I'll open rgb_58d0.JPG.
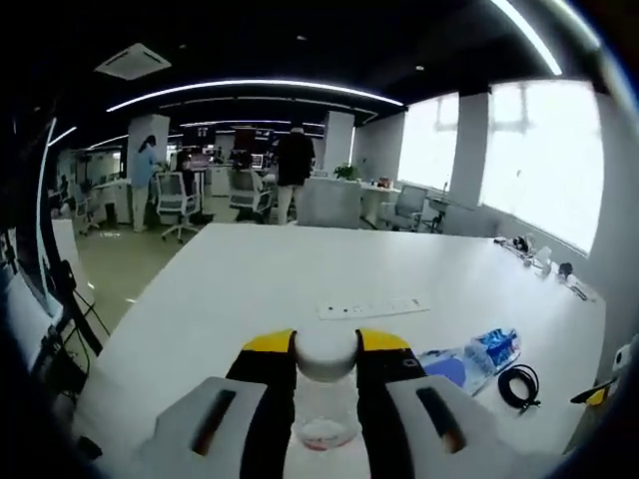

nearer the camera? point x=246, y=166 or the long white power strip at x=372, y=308 The long white power strip at x=372, y=308
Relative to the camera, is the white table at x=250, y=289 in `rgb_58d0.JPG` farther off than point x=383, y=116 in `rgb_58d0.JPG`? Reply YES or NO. NO
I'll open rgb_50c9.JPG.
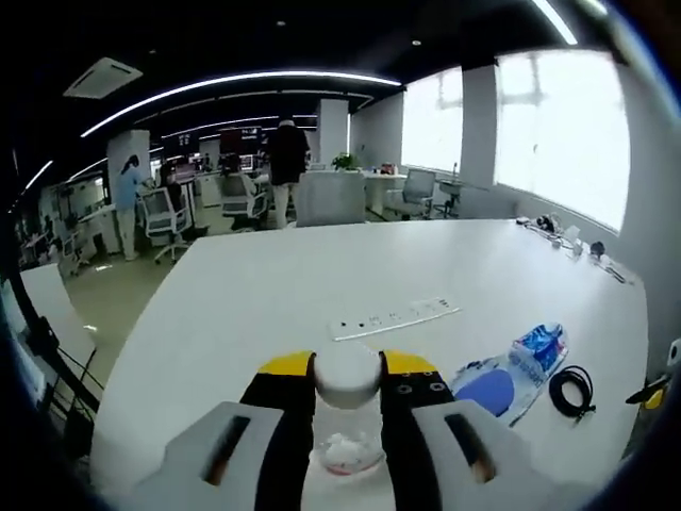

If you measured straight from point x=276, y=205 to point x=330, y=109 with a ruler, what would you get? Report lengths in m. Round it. About 4.0m
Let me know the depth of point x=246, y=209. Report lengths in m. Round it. About 2.4m
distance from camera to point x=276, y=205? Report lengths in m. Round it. About 2.5m
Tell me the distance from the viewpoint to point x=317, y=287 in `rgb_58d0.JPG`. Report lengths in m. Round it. About 0.5m
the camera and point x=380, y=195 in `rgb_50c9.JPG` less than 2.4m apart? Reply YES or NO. NO
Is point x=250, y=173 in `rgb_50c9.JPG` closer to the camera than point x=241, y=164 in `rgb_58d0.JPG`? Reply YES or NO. NO
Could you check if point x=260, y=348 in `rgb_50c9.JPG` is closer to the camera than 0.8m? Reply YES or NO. YES
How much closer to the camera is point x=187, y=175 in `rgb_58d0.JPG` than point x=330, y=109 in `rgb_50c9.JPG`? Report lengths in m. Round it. 2.7m
